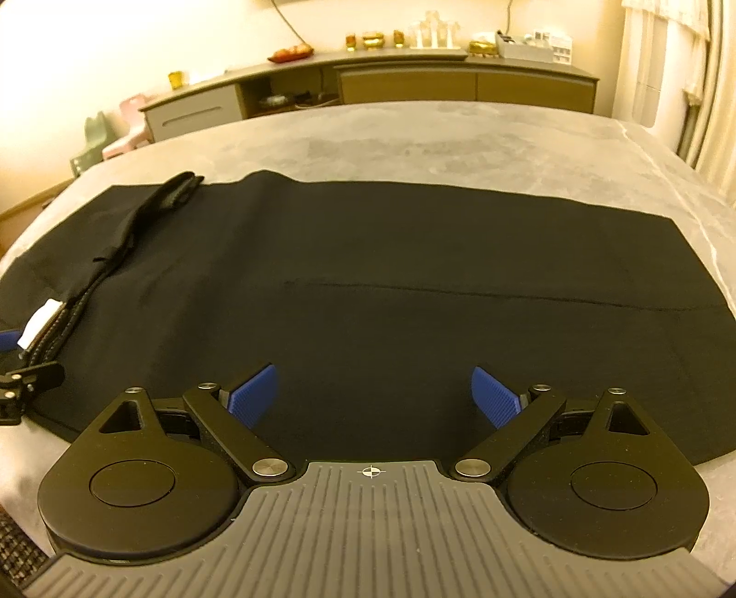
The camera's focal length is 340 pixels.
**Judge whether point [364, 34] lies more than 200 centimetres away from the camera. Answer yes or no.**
no

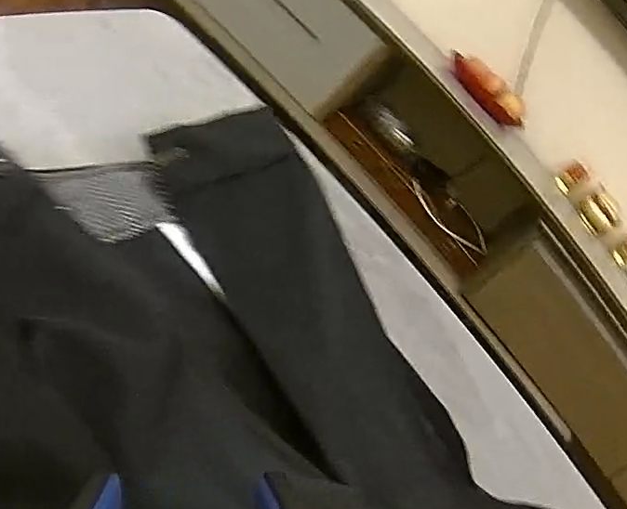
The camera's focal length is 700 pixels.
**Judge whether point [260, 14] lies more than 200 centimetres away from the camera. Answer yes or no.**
no

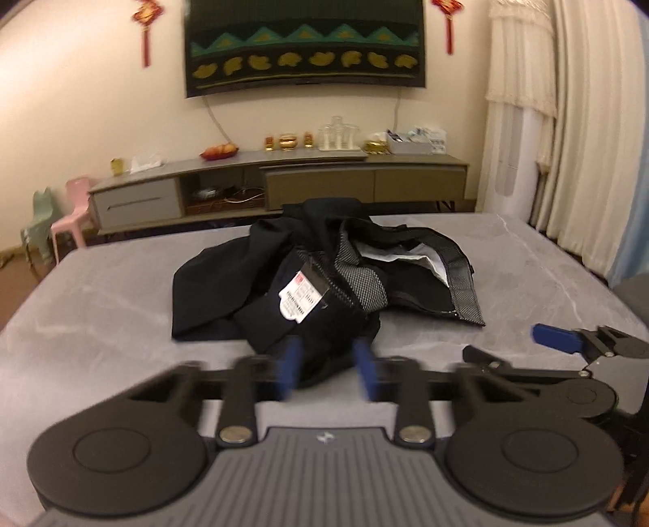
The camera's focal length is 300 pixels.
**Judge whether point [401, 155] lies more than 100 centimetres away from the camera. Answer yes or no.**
yes

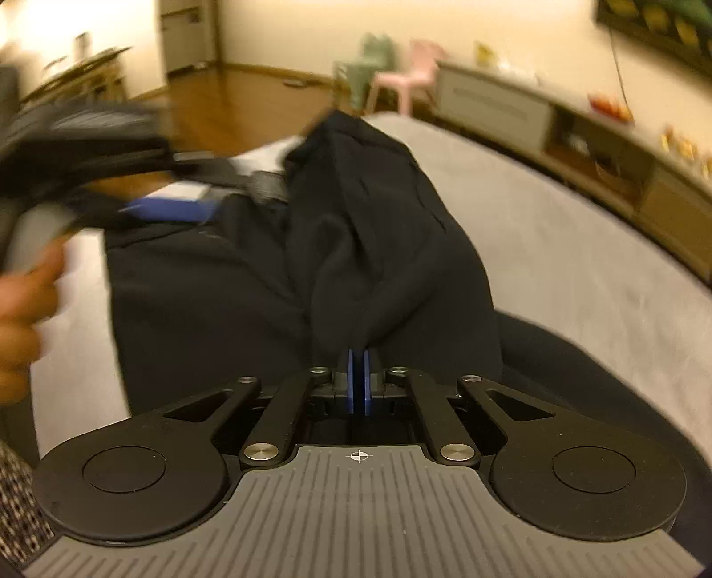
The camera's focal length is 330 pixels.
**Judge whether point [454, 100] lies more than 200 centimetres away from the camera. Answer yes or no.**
no

